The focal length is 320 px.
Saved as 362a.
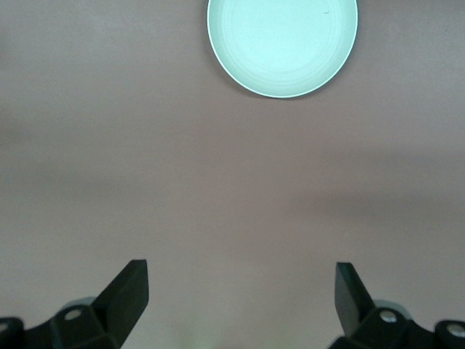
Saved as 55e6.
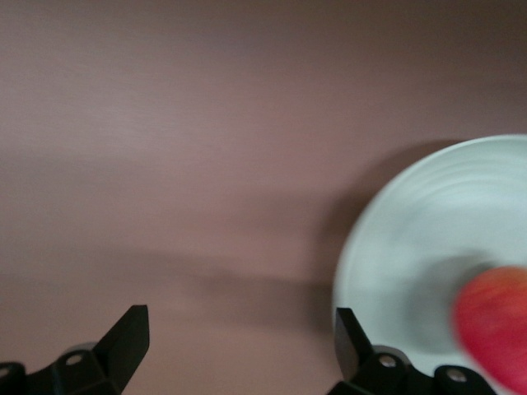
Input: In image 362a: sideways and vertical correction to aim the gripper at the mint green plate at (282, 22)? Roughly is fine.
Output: 4 cm right and 22 cm up
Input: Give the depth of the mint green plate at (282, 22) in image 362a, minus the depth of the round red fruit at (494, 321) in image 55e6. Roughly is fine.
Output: 30 cm
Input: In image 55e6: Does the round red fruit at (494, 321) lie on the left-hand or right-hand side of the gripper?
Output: Right
